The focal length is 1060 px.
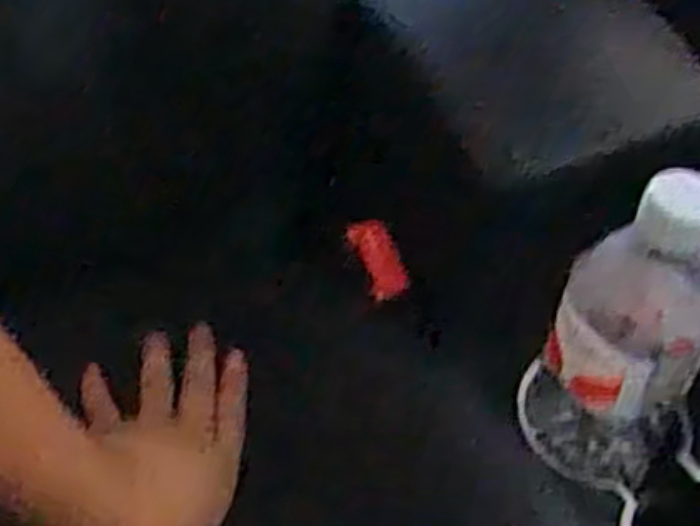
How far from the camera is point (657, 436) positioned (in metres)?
0.580

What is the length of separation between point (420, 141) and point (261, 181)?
3.87 inches

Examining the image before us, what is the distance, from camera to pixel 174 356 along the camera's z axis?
0.609 metres

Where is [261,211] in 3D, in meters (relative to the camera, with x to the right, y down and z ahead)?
(-0.054, -0.032, 0.643)

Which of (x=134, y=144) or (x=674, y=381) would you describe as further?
(x=134, y=144)

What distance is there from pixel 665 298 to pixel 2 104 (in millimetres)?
390

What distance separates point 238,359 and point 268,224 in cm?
9.9

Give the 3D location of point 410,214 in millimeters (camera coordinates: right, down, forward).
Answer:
(36, -29, 640)

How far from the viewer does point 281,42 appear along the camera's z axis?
60.2 centimetres

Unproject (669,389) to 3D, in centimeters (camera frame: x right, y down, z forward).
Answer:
(14.6, 5.8, 49.8)

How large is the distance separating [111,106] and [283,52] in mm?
109

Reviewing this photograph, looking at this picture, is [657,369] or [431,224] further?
[431,224]

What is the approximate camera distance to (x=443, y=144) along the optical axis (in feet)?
2.051

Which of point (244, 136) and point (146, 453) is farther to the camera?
point (244, 136)

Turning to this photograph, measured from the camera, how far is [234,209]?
64.1 cm

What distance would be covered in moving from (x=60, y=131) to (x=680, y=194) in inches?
14.02

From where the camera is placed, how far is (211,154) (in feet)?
2.065

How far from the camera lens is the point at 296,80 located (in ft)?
2.010

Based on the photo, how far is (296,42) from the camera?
60.3 cm

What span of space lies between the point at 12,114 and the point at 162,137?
9.2 centimetres

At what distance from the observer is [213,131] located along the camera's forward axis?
625 mm
